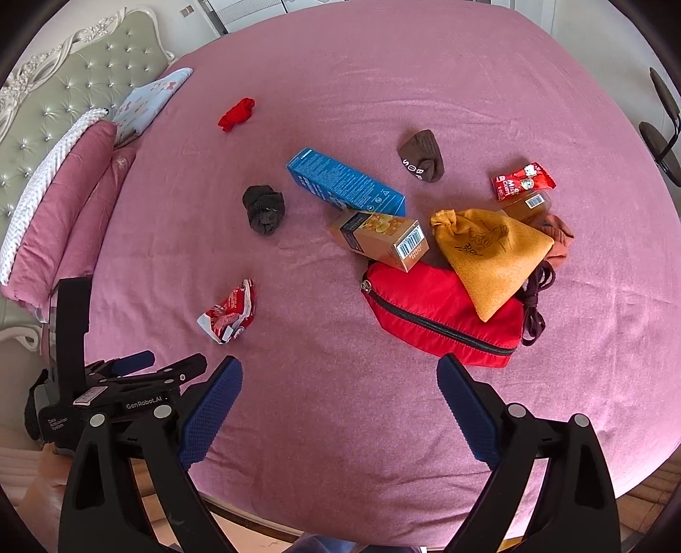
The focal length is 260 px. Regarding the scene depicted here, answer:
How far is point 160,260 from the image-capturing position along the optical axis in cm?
43.9

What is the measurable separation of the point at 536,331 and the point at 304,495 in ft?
1.118

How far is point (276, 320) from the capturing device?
333 millimetres

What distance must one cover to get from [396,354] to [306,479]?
19.4 cm

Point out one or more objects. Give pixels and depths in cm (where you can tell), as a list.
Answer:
- dark rolled sock (263,209): 34.2 cm
- tan snack box (380,238): 23.3 cm
- blue carton (345,183): 30.9 cm
- headboard (55,97)
- red rolled sock (236,113): 45.5 cm
- orange cloth bag (493,251): 22.3 cm

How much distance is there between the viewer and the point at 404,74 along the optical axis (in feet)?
1.355

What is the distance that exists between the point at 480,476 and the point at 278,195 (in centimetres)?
45.3

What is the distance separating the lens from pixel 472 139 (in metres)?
0.333

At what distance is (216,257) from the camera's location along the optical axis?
1.297 ft

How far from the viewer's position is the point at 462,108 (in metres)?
0.355

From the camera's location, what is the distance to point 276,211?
1.146 ft

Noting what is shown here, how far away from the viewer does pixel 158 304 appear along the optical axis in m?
0.406

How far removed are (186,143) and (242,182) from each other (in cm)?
32.4

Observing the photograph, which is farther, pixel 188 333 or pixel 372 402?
pixel 188 333

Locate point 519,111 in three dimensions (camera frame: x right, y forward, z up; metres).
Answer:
(0.346, 0.326, 0.335)

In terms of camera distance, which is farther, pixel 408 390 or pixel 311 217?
pixel 311 217

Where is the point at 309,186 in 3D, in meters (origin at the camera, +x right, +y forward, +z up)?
(-0.042, 0.353, 0.141)

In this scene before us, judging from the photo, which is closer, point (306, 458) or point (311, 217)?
point (306, 458)
